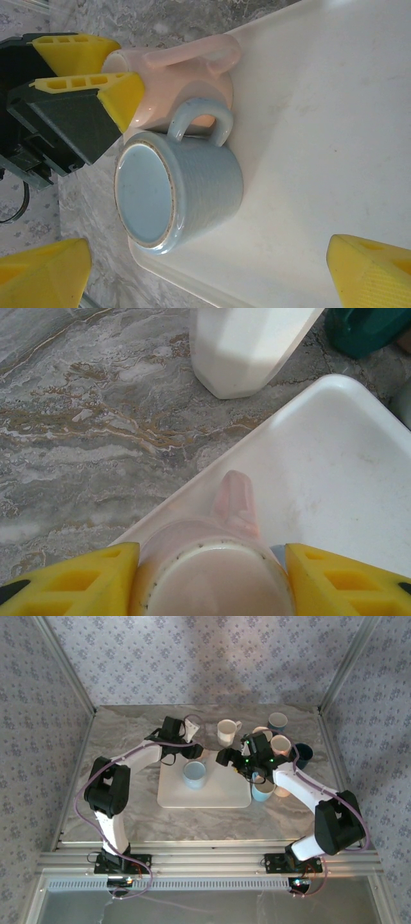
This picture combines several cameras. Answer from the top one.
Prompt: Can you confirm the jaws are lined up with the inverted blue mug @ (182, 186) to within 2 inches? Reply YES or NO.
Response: YES

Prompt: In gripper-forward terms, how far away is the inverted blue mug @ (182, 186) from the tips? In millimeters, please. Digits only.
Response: 84

